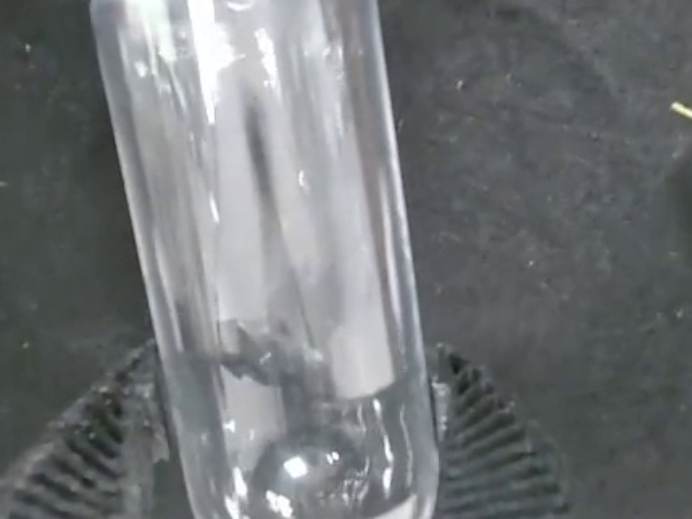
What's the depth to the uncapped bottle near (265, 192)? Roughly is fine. Roughly 5 inches.
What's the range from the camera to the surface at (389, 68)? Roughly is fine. Roughly 5 inches from the viewpoint.
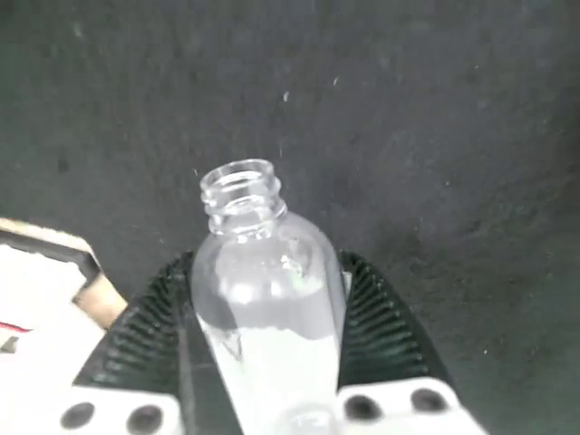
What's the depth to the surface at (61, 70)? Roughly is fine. Roughly 6 inches.
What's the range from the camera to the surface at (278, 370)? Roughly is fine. Roughly 5 inches from the viewpoint.
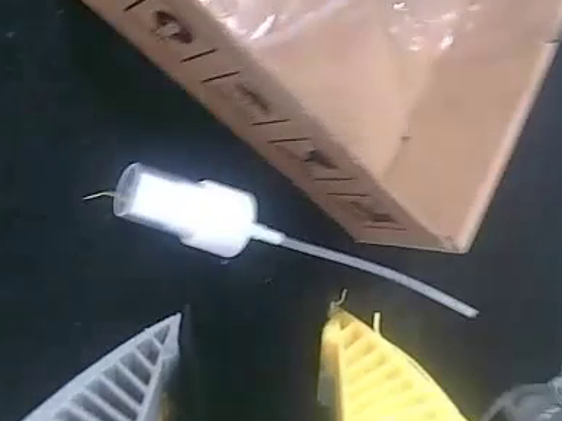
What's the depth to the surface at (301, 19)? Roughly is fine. Roughly 10 inches.
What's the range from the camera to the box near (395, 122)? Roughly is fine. Roughly 12 inches from the viewpoint.
